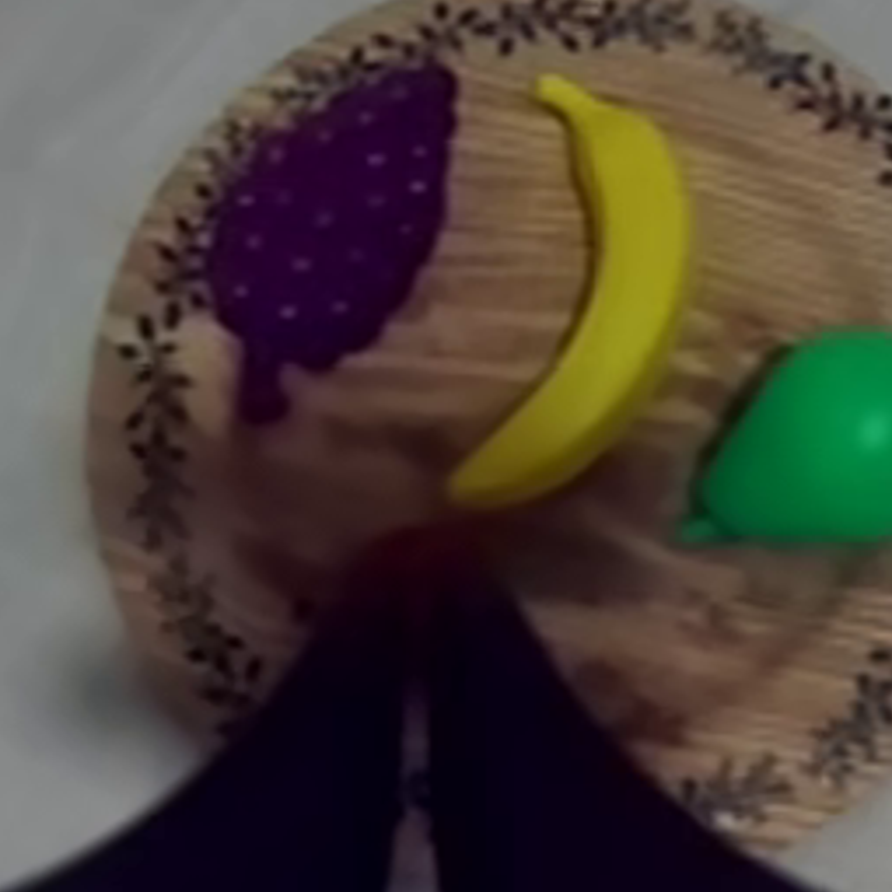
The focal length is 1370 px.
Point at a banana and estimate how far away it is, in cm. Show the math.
Location: (589, 397)
Opposite edges: (544, 493), (629, 110)
Apparent span = √((629 − 544)² + (493 − 110)²) = 392 px
Actual span ≈ 12.6 cm
Distance from the camera = focal length × actual span / apparent span = 1370 × 12.6 / 392 = 44.0 cm
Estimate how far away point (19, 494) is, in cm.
43.3
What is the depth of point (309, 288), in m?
0.40
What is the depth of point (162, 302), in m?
0.44
